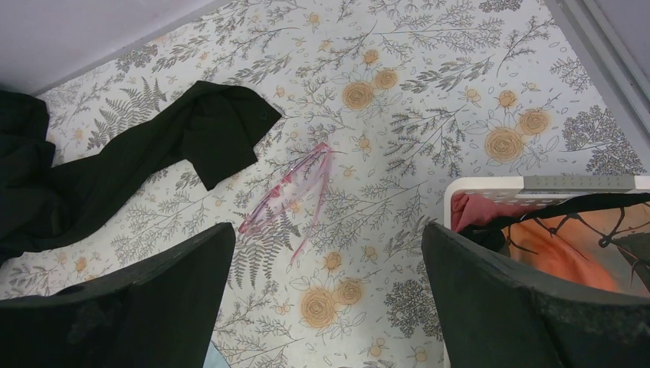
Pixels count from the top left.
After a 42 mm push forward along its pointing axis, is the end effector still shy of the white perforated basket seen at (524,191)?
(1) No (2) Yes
2
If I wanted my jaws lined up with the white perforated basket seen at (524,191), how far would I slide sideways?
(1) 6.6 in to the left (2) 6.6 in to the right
2
